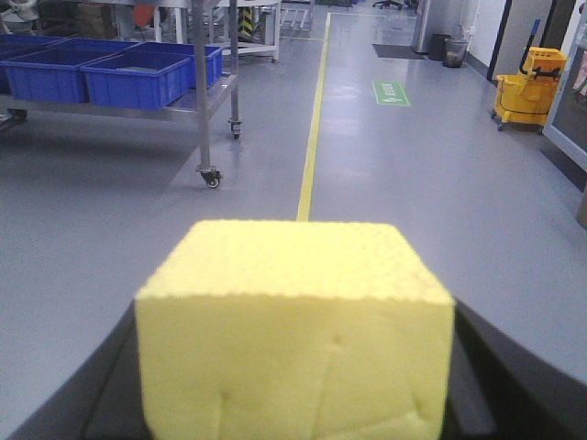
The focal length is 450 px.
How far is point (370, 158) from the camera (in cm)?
259.8
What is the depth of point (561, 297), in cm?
162.0
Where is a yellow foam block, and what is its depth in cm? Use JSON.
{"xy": [293, 303], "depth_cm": 7.2}
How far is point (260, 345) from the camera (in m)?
0.073
